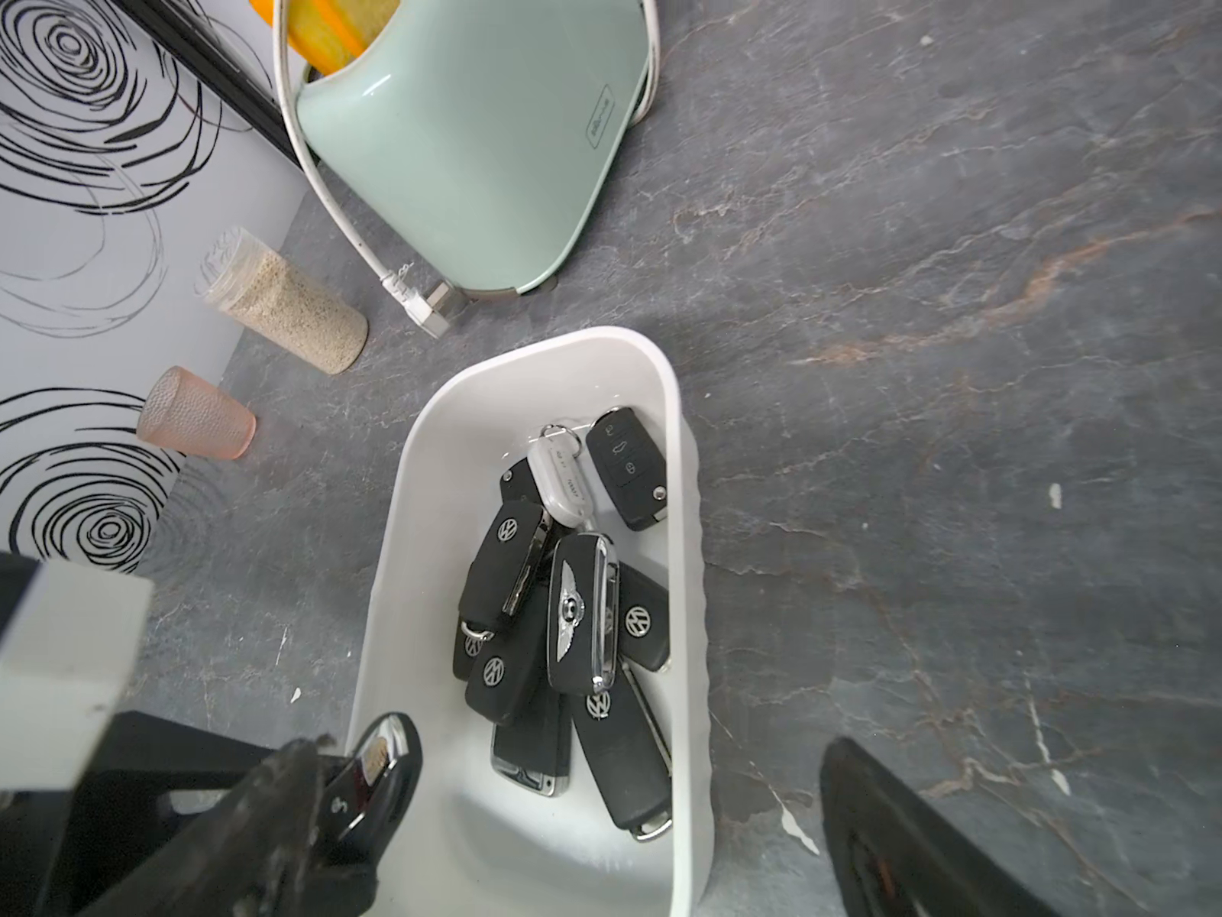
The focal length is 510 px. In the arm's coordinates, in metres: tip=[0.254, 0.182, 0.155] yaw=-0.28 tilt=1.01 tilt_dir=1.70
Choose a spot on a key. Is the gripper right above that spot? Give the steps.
Key: pixel (629, 463)
Where the gripper would land: (773, 727)
Error right in the image ≈ -0.050 m
Error up in the image ≈ 0.114 m
Image right, in the arm's axes = (cos(yaw), sin(yaw)) = (cos(-0.28), sin(-0.28)) = (0.961, -0.276)
Image up, in the arm's axes = (-sin(yaw), cos(yaw)) = (0.276, 0.961)
Move = error right · image right + error up · image up = -0.050 · (0.961, -0.276) + 0.114 · (0.276, 0.961) = (-0.017, 0.123) m
New position = tip + move = (0.254, 0.182) + (-0.017, 0.123) = (0.237, 0.305) m
Distance to move = √((-0.017)² + 0.123²) = 0.124 m
Lined up (within 0.02 m)? 0.124 ≥ 0.02, so no
